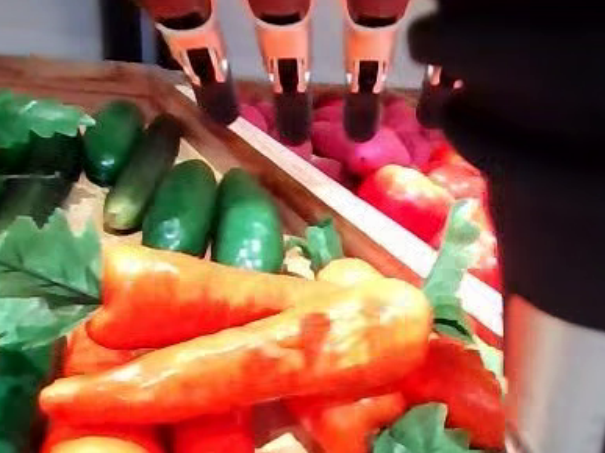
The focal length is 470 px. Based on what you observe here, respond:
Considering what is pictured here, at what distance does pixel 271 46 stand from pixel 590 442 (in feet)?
0.51

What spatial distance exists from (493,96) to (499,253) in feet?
0.10

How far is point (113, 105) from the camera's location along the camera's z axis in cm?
49.7

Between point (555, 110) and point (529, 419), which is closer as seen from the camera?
point (555, 110)

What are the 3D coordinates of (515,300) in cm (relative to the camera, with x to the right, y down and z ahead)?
(3.6, 1.3, 7.7)

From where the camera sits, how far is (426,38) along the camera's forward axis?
67 millimetres

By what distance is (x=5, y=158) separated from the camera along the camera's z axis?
0.39m

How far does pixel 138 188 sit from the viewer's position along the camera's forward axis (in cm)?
40.5

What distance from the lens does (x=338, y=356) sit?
189mm

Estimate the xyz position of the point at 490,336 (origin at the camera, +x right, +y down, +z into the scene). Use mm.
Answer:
(94, 55, 227)

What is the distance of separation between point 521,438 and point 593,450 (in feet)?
0.04

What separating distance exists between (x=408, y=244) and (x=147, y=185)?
230mm

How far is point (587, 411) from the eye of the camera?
75 millimetres

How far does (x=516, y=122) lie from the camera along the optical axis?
0.196ft

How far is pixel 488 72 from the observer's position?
0.192ft

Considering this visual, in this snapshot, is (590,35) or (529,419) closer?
(590,35)

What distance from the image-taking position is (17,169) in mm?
400

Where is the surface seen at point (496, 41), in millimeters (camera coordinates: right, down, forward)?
(23, -22, 56)

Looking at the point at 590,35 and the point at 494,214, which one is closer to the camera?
the point at 590,35

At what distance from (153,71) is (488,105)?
0.61 metres
